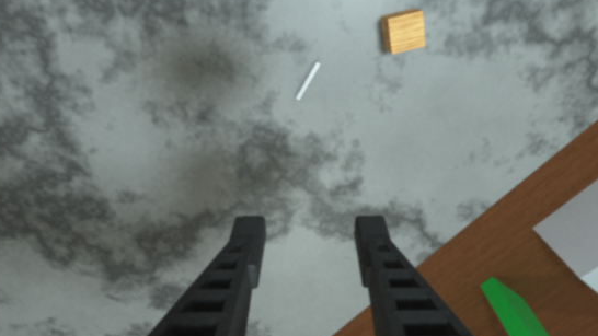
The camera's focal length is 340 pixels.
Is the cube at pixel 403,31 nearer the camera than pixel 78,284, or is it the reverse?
The cube at pixel 403,31

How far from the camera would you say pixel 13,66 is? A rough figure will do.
31 cm

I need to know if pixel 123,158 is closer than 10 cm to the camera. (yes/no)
No

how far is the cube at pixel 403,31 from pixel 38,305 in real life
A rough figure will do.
53 cm

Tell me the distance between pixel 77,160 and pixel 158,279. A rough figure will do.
17 cm

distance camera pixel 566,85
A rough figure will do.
31 cm

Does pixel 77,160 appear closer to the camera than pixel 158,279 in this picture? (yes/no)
Yes

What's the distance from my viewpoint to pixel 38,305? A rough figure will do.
45 cm

